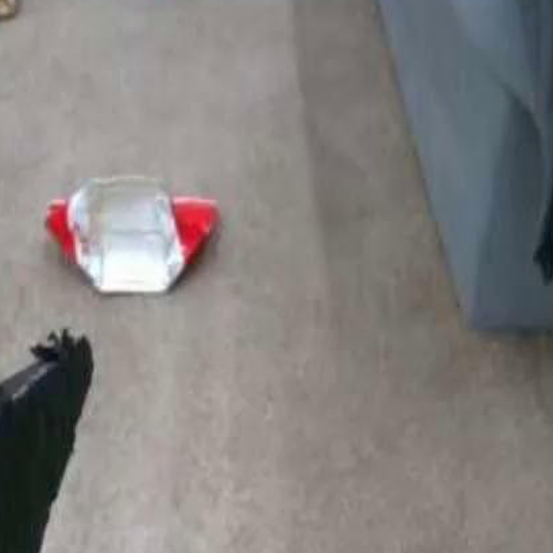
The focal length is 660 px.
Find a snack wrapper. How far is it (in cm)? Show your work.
Location: (132, 235)
Opposite edges: (53, 234), (209, 234)
Span in the image = 209 - 53 = 156 px
Physical span ≈ 14.2 cm
Depth = focal length · physical span / span in the image = 660 · 14.2 / 156 = 60.1 cm
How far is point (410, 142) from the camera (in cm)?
73.9
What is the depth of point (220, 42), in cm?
87.6
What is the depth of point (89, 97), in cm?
79.9
